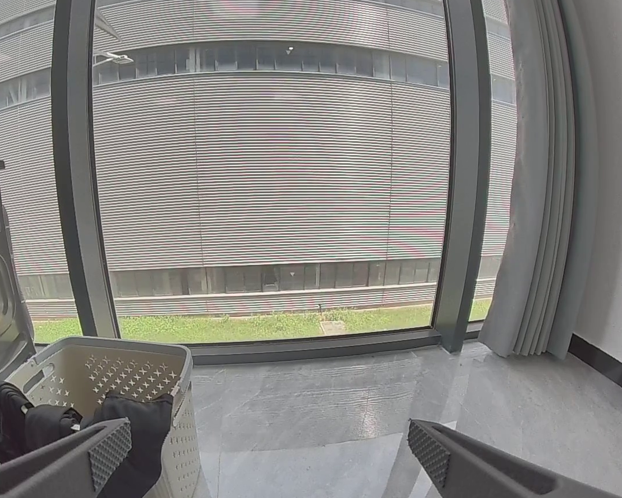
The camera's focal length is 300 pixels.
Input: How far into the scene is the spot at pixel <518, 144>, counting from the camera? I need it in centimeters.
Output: I'd estimate 103.9 centimeters.
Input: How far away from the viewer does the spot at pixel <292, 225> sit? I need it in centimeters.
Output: Somewhere near 112.7 centimeters.
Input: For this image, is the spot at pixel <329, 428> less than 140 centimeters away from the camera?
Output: yes
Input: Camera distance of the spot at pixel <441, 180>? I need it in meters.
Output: It's 1.221 meters away.
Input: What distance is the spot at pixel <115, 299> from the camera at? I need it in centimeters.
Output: Roughly 103.1 centimeters.
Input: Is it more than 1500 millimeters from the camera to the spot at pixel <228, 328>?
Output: no
